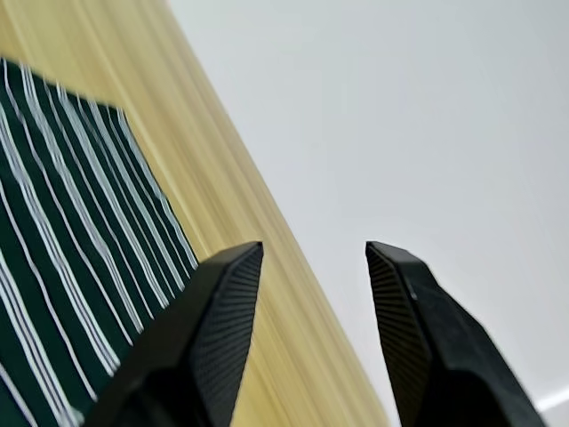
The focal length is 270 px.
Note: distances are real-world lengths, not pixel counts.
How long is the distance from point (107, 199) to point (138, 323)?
11.9cm

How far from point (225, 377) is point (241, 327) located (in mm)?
14

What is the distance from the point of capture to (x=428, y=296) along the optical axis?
63 mm

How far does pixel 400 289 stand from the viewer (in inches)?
2.62

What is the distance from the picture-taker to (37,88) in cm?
24.0

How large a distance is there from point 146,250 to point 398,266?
0.852 ft

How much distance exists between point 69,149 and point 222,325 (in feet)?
0.881

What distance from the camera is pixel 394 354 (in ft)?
0.231

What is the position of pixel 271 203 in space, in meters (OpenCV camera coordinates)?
(-0.040, -0.053, 0.615)

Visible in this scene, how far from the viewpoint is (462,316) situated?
6.1 cm

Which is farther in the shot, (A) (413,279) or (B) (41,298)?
(B) (41,298)

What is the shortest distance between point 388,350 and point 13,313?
201mm

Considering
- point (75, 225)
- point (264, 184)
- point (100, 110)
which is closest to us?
point (75, 225)

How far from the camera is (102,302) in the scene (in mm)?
200

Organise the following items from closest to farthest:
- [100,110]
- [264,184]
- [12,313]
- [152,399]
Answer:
[152,399], [12,313], [100,110], [264,184]

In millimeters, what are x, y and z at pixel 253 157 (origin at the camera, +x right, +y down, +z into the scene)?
(-83, -163, 630)

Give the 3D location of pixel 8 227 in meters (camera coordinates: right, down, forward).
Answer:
(-0.178, 0.001, 0.169)

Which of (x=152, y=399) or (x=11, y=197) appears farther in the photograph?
(x=11, y=197)

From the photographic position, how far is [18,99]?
0.711 feet

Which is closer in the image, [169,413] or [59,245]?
[169,413]

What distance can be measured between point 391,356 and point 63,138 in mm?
305

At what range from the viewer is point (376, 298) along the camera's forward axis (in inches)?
3.30

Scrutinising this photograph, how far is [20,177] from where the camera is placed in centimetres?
19.0
